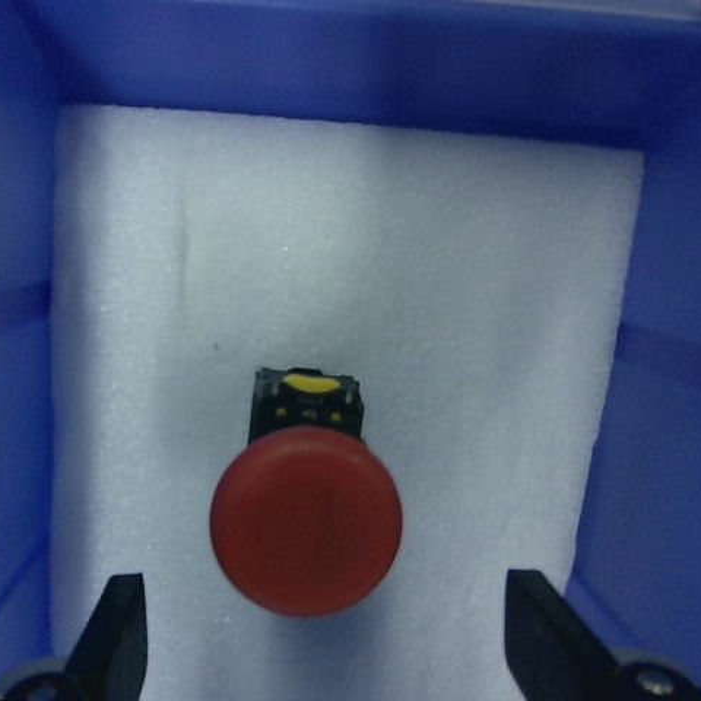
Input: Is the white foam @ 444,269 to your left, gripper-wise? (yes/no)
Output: No
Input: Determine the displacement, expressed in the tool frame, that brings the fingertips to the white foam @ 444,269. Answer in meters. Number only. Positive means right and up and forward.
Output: [0.040, 0.077, 0.051]
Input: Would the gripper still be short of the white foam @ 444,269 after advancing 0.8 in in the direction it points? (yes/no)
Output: Yes
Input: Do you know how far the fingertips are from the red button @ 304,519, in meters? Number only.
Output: 0.039
